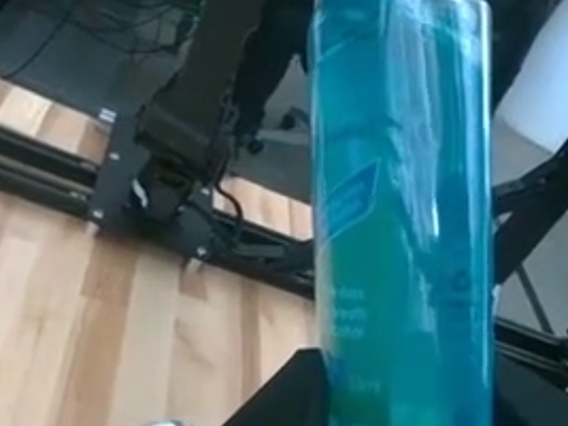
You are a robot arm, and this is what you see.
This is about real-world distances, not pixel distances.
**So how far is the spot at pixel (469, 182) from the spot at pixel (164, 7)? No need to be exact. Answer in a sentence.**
My estimate is 297 cm.

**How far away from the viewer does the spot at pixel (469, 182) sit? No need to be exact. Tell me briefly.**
Close to 9 cm.

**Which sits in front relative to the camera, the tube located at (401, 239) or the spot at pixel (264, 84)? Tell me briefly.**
The tube located at (401, 239), it seems.

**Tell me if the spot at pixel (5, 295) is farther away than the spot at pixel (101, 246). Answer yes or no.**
No.

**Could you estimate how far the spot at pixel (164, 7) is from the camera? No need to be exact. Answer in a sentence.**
The camera is 289 cm from the spot at pixel (164, 7).

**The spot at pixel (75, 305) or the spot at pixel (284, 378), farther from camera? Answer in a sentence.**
My answer is the spot at pixel (75, 305).

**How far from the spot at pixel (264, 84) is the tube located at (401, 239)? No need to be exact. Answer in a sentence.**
I'd say 232 cm.

